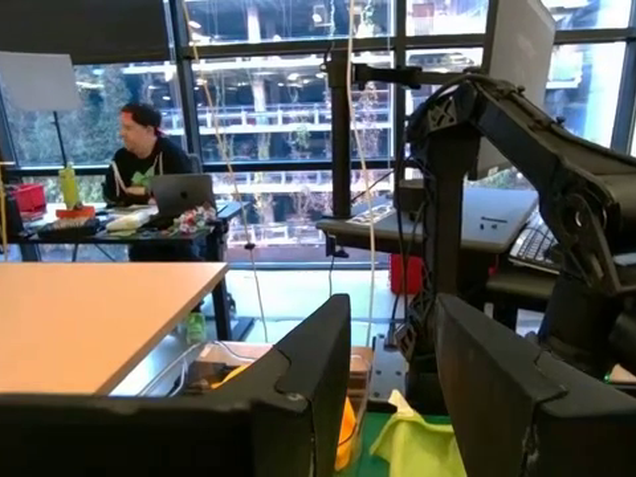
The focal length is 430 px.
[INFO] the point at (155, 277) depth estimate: 109 cm.
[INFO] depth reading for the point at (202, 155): 336 cm.
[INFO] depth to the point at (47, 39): 313 cm.
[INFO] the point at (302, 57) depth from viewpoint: 312 cm.
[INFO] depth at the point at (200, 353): 75 cm.
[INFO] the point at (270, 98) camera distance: 322 cm.
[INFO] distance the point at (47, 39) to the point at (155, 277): 296 cm.
